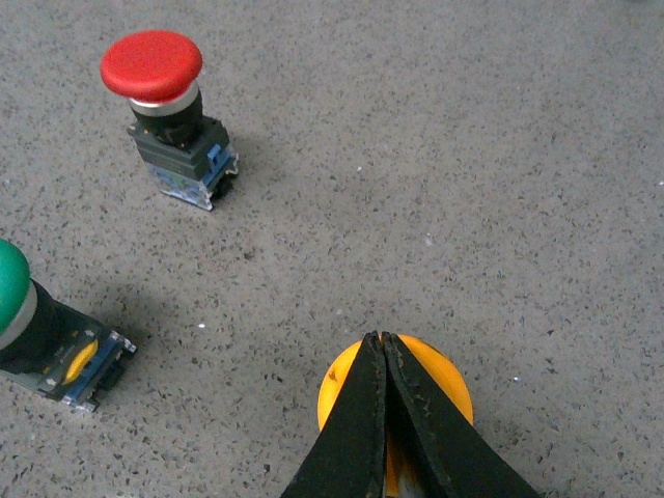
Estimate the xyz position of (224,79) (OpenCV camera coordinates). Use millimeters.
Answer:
(-71, -116, 272)

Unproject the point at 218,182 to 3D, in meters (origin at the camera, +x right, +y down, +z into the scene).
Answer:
(-0.058, -0.037, 0.212)

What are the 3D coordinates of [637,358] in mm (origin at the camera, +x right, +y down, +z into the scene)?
(138, 47, 185)

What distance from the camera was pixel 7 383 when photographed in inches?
6.71

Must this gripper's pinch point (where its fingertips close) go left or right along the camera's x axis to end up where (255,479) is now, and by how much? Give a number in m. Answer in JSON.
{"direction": "left", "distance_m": 0.037}

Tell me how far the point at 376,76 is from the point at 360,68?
0.50 inches

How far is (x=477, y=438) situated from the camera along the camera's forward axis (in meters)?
0.066

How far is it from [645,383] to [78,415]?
0.795ft

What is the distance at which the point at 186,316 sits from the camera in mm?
190

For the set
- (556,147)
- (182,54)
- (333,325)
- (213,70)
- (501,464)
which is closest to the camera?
(501,464)

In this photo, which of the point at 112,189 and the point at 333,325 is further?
the point at 112,189

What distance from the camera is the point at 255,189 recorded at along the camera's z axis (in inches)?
8.94

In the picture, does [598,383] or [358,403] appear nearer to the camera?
[358,403]

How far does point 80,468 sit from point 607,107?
0.348 m

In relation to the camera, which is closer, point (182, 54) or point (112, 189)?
point (182, 54)

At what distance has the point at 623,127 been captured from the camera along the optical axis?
0.259 m

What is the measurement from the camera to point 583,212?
0.225m

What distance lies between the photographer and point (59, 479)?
0.157 meters

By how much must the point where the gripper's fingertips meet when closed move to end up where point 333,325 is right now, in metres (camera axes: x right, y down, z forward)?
(-0.007, 0.010, 0.090)

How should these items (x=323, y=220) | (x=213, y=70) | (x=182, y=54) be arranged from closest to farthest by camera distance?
(x=182, y=54), (x=323, y=220), (x=213, y=70)

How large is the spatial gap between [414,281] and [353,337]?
0.042 m

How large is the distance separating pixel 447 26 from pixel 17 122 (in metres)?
0.298

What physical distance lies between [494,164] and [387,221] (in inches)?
3.06

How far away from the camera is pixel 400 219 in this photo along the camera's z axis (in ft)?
0.720

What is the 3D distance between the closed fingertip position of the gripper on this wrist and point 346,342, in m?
0.087

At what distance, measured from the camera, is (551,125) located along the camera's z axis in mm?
259

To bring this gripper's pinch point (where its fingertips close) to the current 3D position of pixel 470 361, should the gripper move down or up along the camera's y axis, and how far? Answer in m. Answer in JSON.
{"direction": "down", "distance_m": 0.025}
